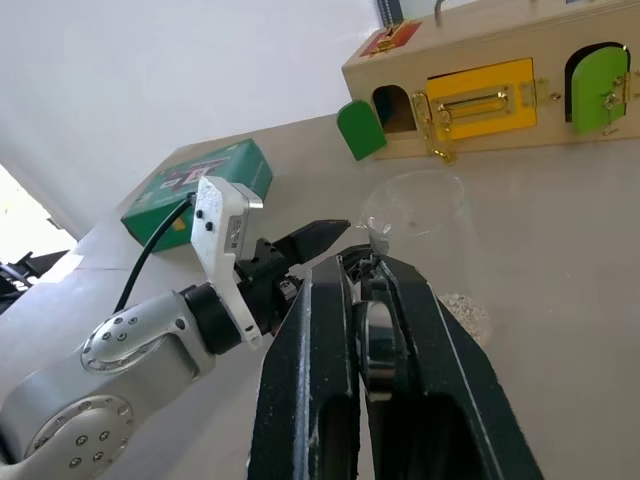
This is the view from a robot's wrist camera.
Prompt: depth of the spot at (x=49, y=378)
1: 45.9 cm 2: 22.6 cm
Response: 2

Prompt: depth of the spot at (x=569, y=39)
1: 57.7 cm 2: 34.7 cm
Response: 2

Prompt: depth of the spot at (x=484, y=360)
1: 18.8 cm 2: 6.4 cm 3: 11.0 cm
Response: 2

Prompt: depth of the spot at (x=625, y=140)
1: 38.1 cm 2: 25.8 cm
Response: 1

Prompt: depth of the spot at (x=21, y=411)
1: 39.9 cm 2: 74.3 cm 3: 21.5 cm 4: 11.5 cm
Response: 3

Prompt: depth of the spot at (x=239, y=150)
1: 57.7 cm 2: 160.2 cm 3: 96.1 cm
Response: 1

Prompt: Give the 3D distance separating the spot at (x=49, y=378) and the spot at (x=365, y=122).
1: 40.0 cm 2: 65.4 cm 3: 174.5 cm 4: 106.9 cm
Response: 1

